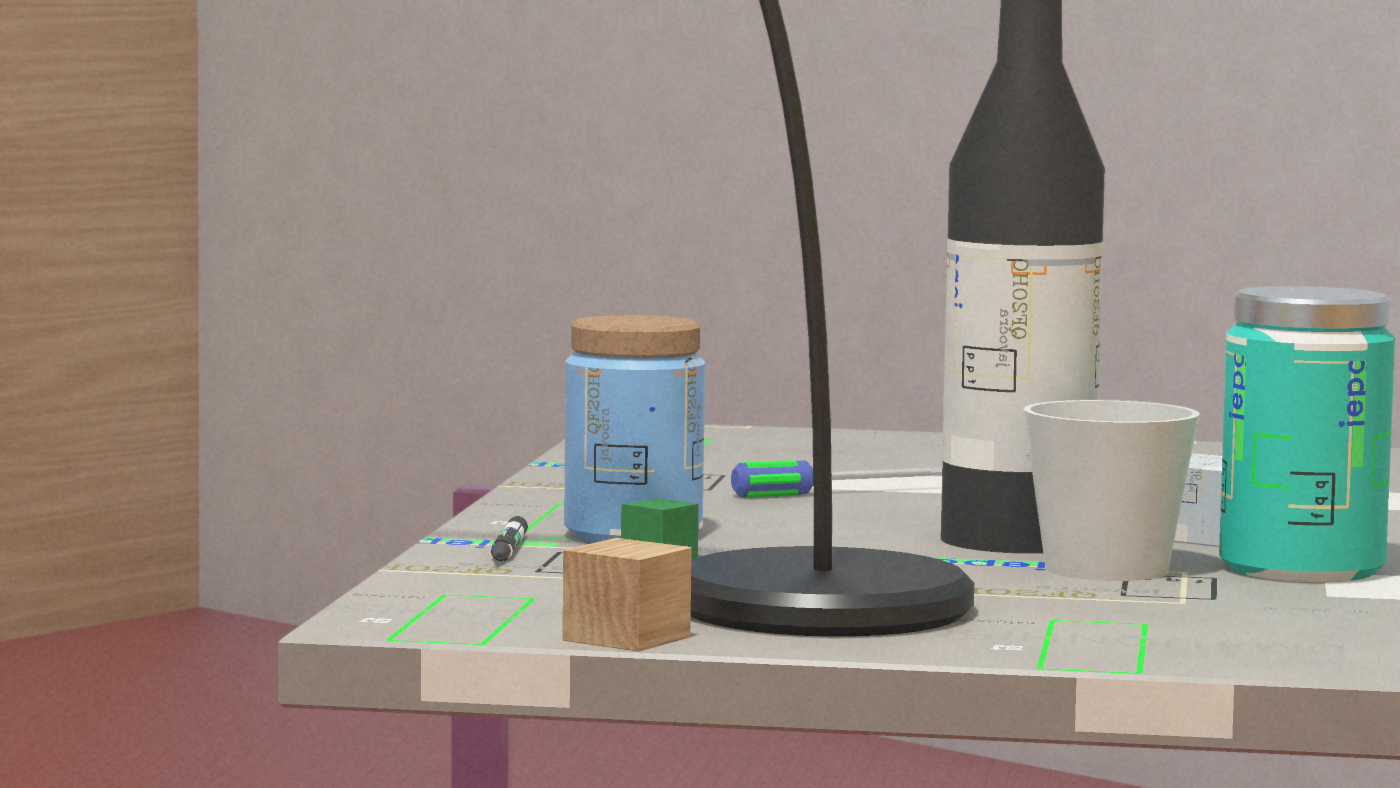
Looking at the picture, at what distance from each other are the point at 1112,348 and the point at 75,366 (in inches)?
66.63

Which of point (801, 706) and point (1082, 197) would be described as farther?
point (1082, 197)

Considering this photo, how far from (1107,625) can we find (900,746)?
303.2 cm

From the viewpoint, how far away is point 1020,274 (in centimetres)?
168.0

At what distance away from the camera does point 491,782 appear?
4046 millimetres

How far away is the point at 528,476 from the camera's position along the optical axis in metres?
1.926

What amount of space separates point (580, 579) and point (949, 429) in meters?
0.319

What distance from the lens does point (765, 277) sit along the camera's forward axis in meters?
4.639

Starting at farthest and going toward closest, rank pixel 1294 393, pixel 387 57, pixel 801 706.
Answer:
pixel 387 57 → pixel 1294 393 → pixel 801 706

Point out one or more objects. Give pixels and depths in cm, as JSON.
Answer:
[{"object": "jar", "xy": [1307, 434], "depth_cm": 161.4}, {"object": "pen", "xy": [509, 538], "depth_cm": 166.0}]

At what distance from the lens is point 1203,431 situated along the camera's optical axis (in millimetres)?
4220

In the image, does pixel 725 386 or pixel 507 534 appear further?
pixel 725 386

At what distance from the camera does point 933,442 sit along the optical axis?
208.8 centimetres

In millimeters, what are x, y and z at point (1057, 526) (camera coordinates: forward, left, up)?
(1630, -167, -62)

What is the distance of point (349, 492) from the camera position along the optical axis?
204.15 inches

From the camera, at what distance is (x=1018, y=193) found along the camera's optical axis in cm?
167.6

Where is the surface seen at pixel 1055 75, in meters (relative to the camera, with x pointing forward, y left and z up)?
(1.691, -0.172, 0.154)

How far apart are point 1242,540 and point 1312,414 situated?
0.230ft
